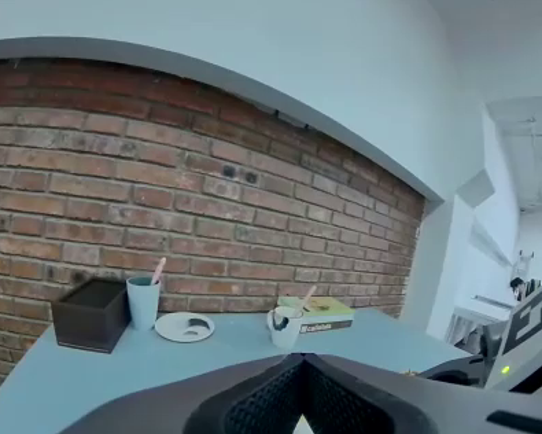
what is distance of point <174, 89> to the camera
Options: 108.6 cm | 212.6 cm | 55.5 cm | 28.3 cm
55.5 cm
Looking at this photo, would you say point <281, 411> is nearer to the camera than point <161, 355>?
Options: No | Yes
Yes
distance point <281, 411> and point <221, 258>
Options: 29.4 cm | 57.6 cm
57.6 cm
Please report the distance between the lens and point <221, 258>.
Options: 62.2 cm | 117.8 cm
62.2 cm
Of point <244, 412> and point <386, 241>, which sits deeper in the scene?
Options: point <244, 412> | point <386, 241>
point <386, 241>
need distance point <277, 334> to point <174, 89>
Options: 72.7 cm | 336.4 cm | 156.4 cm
72.7 cm
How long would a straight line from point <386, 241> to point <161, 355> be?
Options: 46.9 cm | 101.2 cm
101.2 cm
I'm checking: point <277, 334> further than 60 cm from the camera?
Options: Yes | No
No
